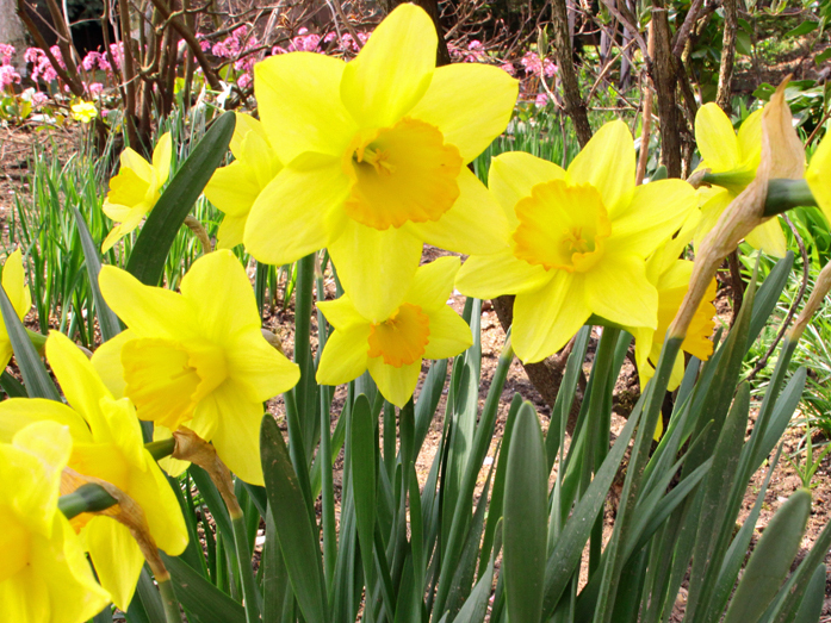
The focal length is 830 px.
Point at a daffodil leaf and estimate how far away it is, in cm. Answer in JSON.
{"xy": [179, 203], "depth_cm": 32.7}
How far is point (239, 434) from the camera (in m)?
0.289
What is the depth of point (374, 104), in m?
0.269
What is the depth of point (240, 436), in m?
0.289
